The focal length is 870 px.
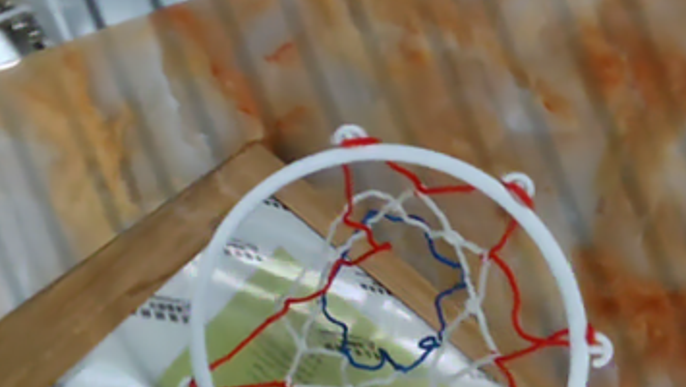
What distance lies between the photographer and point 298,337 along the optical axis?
41.8cm

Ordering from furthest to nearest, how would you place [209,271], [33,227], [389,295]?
[33,227]
[389,295]
[209,271]

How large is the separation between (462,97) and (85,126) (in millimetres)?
250

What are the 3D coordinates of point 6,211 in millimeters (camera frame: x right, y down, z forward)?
(-226, 12, 584)

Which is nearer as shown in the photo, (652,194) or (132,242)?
(132,242)

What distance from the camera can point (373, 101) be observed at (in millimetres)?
568

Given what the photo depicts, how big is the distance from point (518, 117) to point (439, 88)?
5.4cm

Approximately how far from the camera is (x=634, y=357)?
568 mm

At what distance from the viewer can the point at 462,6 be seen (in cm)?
56.2

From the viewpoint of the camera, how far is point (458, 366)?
0.524 metres

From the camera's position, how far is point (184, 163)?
0.576m

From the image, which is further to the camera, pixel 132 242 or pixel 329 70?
pixel 329 70

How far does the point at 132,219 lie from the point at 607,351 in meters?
0.359

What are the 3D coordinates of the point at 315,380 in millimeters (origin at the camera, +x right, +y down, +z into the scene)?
(-12, 86, 402)

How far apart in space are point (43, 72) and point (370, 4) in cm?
22.1

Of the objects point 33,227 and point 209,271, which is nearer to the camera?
point 209,271

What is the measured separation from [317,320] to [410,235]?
0.146 meters

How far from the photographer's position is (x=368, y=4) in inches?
22.24

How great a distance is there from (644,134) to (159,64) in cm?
31.7

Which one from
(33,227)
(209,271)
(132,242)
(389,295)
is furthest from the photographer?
(33,227)

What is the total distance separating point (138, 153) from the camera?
1.895 feet

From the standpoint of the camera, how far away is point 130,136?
22.72 inches

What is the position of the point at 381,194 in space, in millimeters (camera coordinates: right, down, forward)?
(25, 1, 567)
